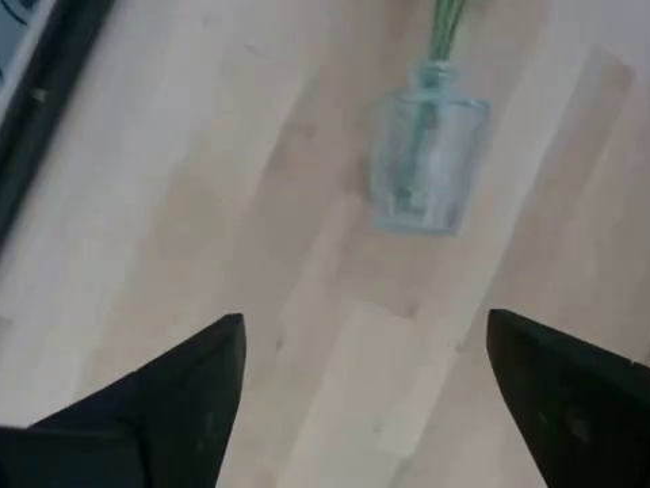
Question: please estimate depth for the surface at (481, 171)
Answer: 31.9 centimeters

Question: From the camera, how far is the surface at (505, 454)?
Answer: 35.8 centimeters

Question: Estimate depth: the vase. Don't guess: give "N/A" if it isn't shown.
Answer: 30.7 centimeters

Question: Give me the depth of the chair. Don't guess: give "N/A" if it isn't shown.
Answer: N/A

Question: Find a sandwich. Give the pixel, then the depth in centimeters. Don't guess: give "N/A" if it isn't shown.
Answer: N/A

